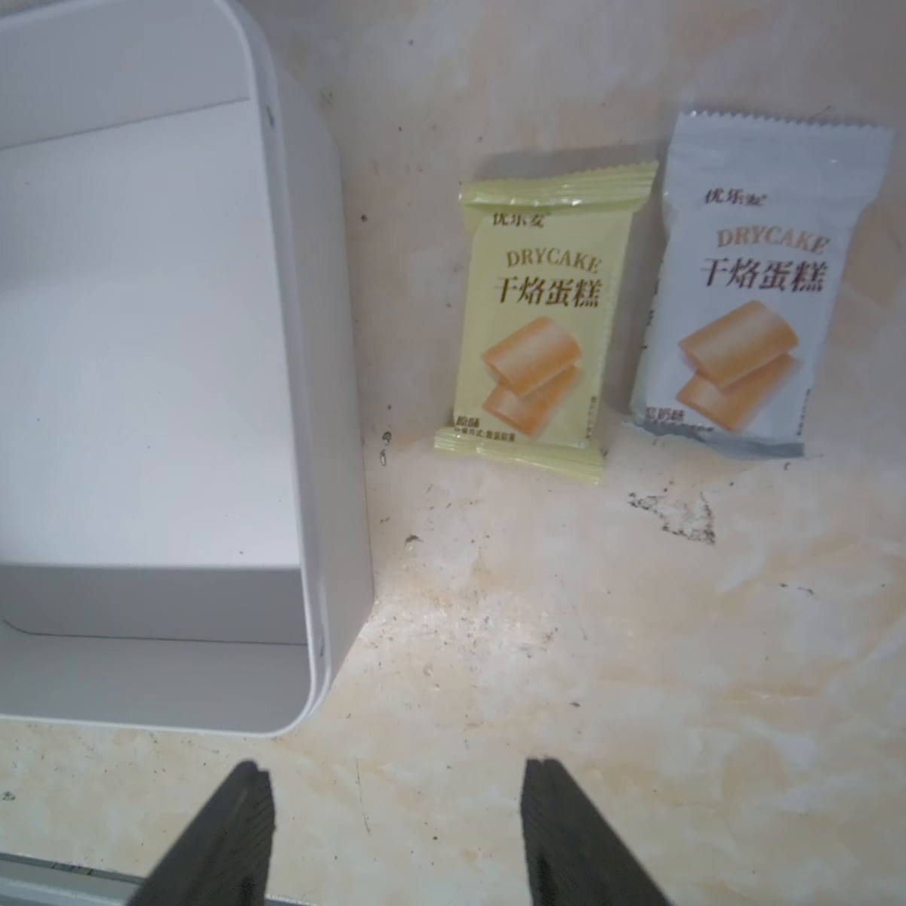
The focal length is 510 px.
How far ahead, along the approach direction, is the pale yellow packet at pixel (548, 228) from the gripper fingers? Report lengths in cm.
Roughly 10.0 cm.
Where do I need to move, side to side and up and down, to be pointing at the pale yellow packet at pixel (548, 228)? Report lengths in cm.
Right 4.2 cm; up 8.1 cm.
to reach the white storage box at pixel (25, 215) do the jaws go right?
No.
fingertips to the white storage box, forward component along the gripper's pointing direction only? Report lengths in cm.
Roughly 14.3 cm.
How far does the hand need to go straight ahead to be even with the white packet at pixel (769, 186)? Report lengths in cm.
Roughly 9.4 cm.
